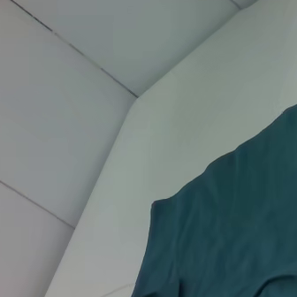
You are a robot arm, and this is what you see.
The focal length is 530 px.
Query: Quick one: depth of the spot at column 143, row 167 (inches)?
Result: 38.7in.
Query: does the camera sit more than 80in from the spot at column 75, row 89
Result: No.
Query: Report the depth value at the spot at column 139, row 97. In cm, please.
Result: 133.4cm.
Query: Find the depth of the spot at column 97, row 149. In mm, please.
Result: 1238mm.
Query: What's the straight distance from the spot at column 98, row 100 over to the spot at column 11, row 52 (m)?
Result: 0.224m.
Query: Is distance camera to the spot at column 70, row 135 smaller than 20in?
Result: No.
